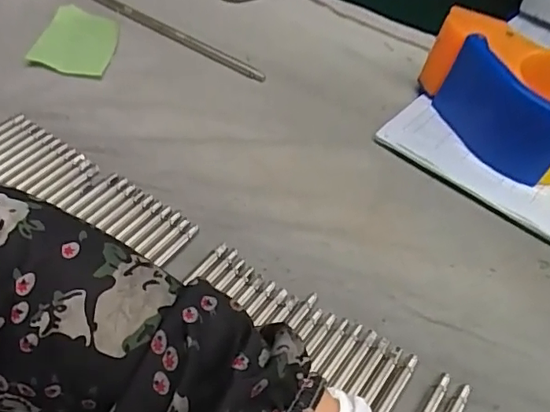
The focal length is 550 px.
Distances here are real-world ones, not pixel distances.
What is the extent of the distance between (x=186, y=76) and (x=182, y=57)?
3.7 cm

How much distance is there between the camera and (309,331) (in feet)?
1.04

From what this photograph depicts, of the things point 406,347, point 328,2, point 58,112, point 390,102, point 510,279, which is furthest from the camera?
point 328,2

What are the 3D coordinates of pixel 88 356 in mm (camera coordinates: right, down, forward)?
(-72, 58, 200)

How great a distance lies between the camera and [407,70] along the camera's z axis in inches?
20.83

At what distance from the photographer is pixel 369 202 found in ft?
1.32

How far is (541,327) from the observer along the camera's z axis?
0.35 metres

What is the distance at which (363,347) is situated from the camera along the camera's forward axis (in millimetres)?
315

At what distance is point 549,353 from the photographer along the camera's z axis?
0.34 m

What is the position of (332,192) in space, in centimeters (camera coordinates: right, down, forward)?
(3.9, -0.8, 40.1)

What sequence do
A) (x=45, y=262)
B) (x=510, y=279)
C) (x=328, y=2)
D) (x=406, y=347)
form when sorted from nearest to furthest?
(x=45, y=262)
(x=406, y=347)
(x=510, y=279)
(x=328, y=2)

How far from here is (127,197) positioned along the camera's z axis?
14.28 inches

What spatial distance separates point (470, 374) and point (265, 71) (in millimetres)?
305

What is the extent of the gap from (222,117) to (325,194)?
0.349 ft

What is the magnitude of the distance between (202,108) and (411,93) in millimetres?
184

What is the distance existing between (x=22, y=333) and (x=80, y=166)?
200mm

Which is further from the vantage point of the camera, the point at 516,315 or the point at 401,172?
the point at 401,172

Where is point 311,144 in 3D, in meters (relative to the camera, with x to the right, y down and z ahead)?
(0.026, -0.046, 0.436)

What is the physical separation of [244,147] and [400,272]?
146 mm

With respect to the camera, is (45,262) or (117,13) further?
(117,13)

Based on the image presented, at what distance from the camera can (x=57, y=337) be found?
7.78 inches

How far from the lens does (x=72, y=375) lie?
20.3cm

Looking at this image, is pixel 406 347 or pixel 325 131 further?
pixel 325 131
